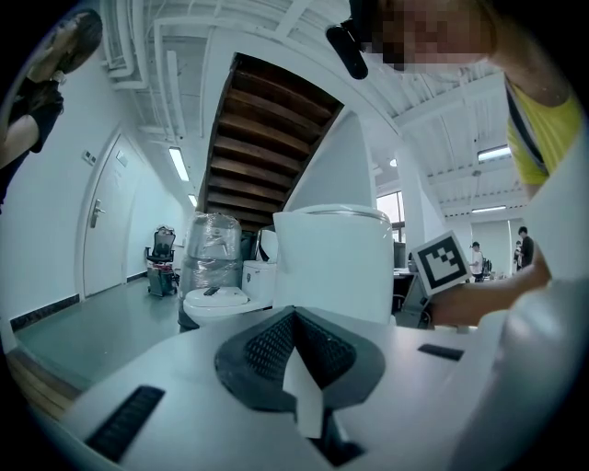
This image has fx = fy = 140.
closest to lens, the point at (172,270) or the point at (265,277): point at (265,277)
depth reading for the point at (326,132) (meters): 1.52
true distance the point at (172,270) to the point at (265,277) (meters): 2.04
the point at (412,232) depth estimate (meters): 1.43
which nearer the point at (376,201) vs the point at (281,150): point at (376,201)
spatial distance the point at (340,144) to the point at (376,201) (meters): 0.88
